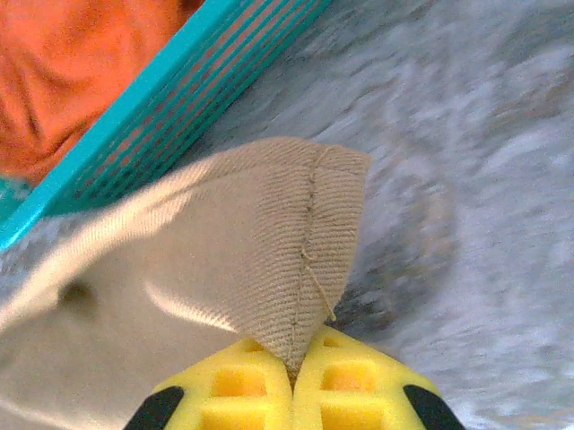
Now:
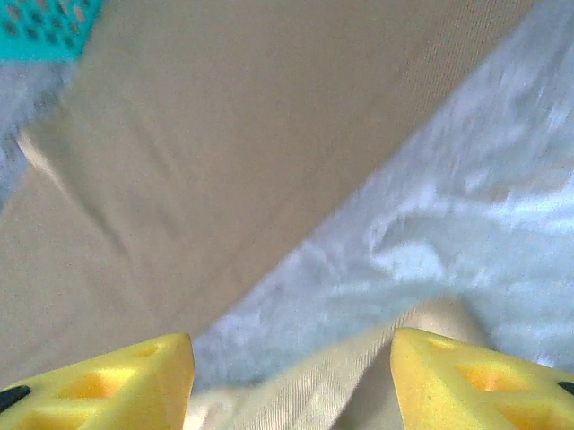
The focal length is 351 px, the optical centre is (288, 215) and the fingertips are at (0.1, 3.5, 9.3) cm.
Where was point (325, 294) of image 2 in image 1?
out of view
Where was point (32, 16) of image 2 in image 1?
[101, 183]
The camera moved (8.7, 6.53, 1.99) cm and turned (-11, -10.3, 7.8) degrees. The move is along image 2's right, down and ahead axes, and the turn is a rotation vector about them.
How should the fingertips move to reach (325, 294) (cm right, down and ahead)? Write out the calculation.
In image 1: out of view, so can't triangulate
Estimated depth ≈ 20.0 cm
Right of the camera = (x - centre x) * depth / focal length = (325 - 288) * 20.0 / 351 = 2.1 cm
Down from the camera = (y - centre y) * depth / focal length = (294 - 215) * 20.0 / 351 = 4.5 cm
Offset = (right, down, depth) - fingertips = (2.1, 4.5, 20.0) - (0.1, 3.5, 9.3) = (2.0, 1.0, 10.7) cm
Would the fingertips close on that exact spot? no
